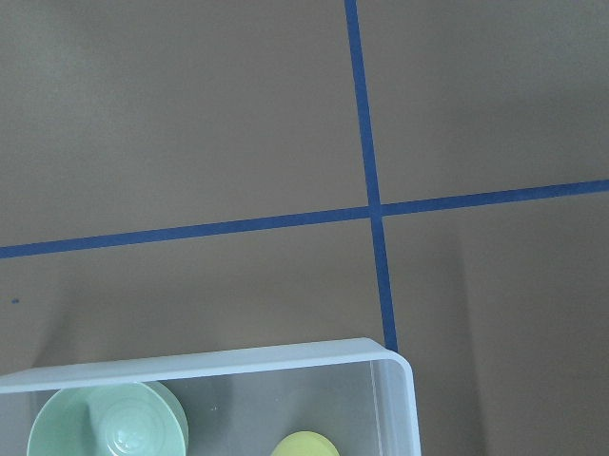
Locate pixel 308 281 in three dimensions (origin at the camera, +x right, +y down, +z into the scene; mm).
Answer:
(3, 43, 373)

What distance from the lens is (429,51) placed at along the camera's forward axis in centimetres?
38.0

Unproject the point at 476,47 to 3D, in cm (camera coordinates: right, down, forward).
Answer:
(14.6, -15.7, 37.8)

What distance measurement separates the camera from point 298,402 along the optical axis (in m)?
0.366

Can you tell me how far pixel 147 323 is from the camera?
0.378 meters

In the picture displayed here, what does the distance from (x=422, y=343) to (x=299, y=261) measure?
0.401 feet

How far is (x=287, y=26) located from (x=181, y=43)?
0.314 feet

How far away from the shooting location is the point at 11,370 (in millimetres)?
382

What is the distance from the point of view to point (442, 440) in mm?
359

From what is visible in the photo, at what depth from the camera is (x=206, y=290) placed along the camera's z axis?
1.238 ft

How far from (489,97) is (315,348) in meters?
0.254

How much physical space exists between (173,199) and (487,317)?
0.282 metres

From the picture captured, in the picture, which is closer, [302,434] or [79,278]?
[302,434]

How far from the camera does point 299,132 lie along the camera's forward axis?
381mm

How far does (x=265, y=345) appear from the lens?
0.374 m

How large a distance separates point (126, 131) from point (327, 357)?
0.264m

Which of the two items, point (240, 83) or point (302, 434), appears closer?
point (302, 434)

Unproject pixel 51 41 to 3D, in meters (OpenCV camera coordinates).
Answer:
(-0.229, -0.172, 0.399)

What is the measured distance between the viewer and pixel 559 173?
36.7 centimetres

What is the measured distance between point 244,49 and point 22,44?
204 millimetres
